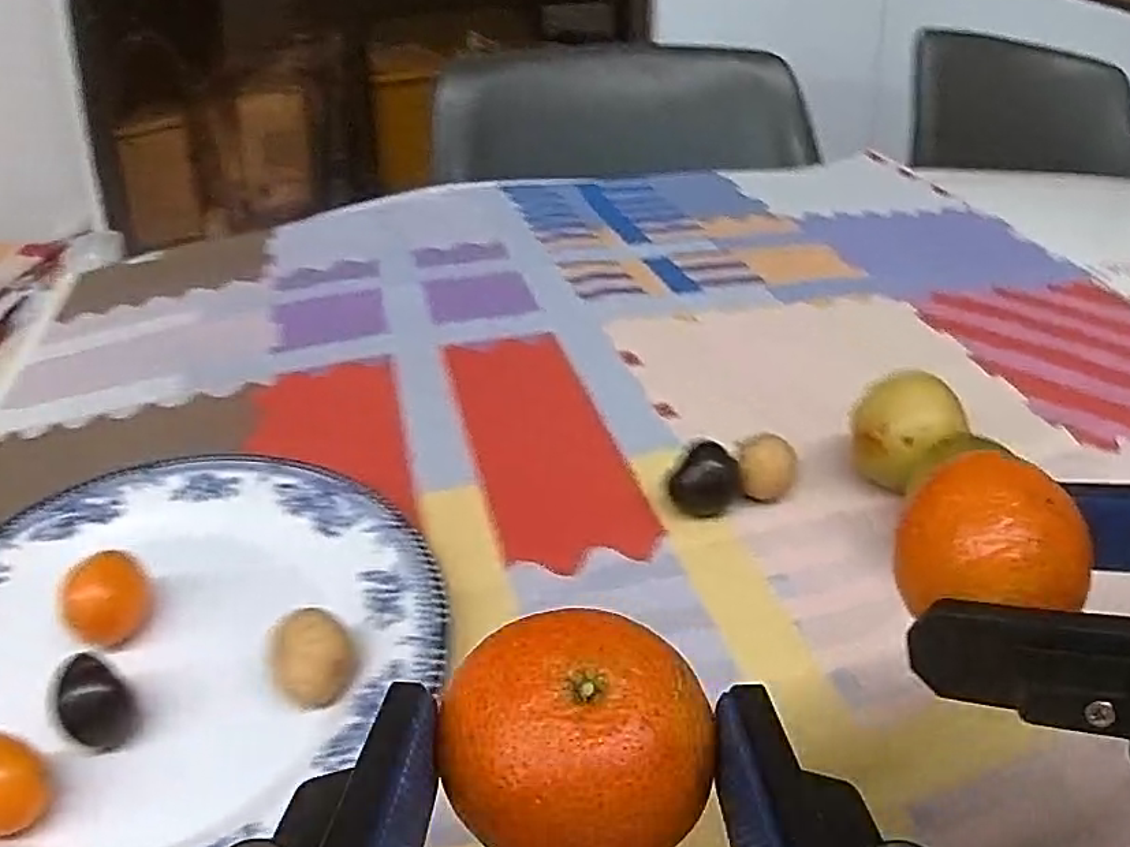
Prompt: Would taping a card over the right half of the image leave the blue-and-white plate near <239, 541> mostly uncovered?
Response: yes

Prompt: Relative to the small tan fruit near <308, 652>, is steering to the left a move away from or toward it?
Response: toward

